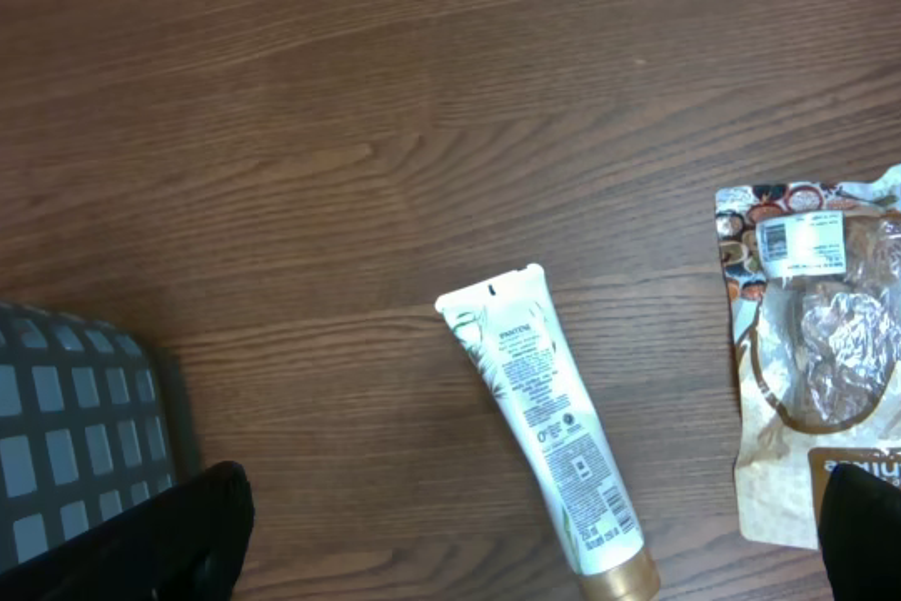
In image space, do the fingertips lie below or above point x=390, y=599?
above
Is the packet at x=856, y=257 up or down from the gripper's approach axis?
down
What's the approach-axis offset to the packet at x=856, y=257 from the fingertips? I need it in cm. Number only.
23.9
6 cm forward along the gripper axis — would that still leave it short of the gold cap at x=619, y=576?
yes
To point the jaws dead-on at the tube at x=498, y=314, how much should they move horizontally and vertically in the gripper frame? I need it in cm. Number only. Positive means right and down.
(-2.0, 8.7)
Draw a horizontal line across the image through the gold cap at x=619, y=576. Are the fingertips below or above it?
above
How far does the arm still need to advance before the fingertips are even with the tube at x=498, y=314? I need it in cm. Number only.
23.6
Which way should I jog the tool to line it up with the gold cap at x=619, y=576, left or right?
right
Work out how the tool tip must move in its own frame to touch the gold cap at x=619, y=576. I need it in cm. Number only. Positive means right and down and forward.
(5.2, 20.5, 13.8)
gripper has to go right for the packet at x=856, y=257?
yes
